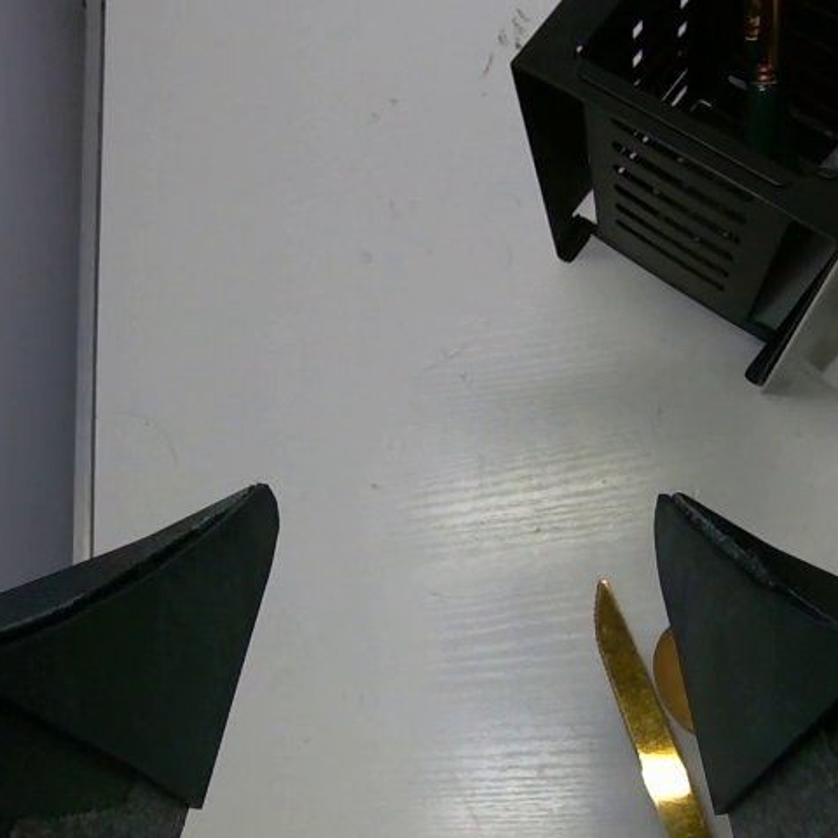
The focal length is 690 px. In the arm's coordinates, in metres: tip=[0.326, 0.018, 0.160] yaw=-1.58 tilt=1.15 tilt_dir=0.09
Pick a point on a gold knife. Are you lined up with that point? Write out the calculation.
Gold knife: at (639, 714)
Where the gripper would land, going straight down: (554, 553)
Offset right in the picture ≈ 0.034 m
Offset up in the picture ≈ -0.064 m
Picture right, in the arm's axes = (cos(yaw), sin(yaw)) = (cos(-1.58), sin(-1.58)) = (-0.009, -1.000)
Picture up, in the arm's axes = (-sin(yaw), cos(yaw)) = (1.000, -0.009)
Move = offset right × picture right + offset up × picture up = 0.034 × (-0.009, -1.000) + (-0.064) × (1.000, -0.009) = (-0.064, -0.033) m
Goal = tip + move = (0.326, 0.018) + (-0.064, -0.033) = (0.262, -0.015) m
Distance to move = √((-0.064)² + (-0.033)²) = 0.072 m
Lined up (within 0.02 m)? 0.072 ≥ 0.02, so no
